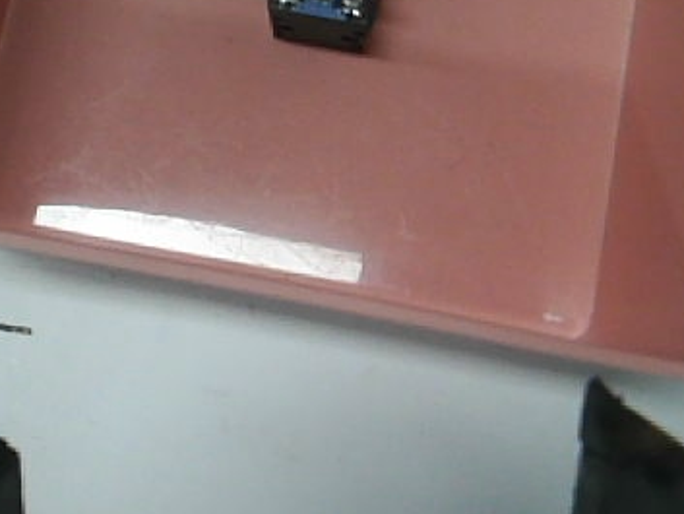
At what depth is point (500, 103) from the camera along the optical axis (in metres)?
0.335

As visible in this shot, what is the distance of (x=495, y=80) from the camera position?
0.336 meters

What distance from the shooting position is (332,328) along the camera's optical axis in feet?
1.066

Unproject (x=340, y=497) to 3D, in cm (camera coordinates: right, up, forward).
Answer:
(-0.1, -7.9, 31.9)

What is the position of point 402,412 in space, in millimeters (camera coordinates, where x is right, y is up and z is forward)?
(20, -52, 323)

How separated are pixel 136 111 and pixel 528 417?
0.169 meters

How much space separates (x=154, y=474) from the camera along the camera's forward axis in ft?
1.045

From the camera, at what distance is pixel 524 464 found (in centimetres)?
32.2

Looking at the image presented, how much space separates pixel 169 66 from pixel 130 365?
10.5cm

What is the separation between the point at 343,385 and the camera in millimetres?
323

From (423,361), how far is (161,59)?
139mm

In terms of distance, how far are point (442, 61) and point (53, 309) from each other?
161 mm

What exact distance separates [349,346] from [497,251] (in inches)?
2.33

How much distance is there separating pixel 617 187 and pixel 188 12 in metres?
0.159

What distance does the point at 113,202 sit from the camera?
1.065ft

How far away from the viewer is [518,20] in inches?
13.39

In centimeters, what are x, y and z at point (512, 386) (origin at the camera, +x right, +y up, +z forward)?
(5.6, -4.3, 32.5)

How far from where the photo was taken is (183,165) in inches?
12.88
